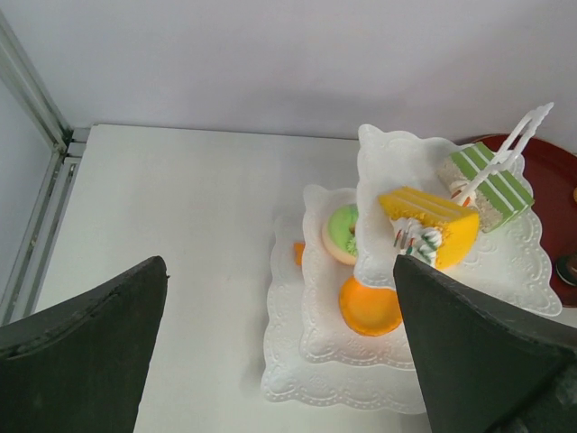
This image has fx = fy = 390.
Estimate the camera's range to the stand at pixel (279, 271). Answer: Around 20.9 inches
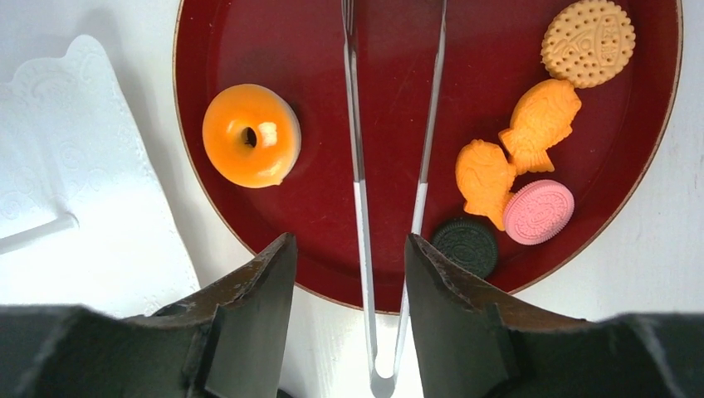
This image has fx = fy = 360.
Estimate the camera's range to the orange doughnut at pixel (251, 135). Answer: Around 9.5 inches
